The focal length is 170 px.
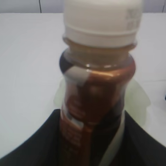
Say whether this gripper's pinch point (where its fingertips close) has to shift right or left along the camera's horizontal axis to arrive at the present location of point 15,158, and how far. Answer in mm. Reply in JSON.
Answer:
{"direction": "left", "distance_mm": 31}

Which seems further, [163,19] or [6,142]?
[163,19]

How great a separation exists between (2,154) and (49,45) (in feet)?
1.48

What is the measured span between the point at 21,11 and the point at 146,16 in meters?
0.72

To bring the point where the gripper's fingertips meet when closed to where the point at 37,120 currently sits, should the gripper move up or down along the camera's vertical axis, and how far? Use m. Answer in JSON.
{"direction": "down", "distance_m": 0.060}

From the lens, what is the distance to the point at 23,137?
0.37 metres

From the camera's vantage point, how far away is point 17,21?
0.86 metres

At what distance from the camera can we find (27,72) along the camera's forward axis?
21.36 inches

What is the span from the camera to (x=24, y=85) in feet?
1.63

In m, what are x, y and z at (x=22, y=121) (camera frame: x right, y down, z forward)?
(-0.139, 0.089, 0.398)

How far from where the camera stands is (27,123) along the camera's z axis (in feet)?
1.29

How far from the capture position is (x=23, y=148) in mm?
75

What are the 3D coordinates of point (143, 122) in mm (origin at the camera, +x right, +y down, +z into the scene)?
(120, 77, 337)

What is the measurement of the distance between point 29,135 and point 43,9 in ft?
2.69

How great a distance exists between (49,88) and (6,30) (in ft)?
1.49

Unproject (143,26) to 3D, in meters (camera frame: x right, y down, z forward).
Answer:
(0.309, -0.288, 0.862)

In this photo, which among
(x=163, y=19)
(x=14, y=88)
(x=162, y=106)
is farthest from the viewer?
(x=163, y=19)

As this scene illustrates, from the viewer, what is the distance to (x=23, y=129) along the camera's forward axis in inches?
15.03

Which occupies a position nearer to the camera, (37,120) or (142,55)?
(37,120)

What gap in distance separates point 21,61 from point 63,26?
0.34 meters

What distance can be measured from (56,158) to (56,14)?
3.205 ft

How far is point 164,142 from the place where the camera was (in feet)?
1.20

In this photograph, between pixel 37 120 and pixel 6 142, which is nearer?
pixel 6 142

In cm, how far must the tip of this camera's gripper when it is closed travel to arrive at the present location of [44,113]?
31.6

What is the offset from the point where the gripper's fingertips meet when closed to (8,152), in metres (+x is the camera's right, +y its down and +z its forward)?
(-0.150, 0.107, 0.220)

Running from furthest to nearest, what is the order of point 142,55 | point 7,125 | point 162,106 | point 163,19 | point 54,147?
point 163,19 > point 142,55 > point 162,106 > point 7,125 > point 54,147

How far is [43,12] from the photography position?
0.99 meters
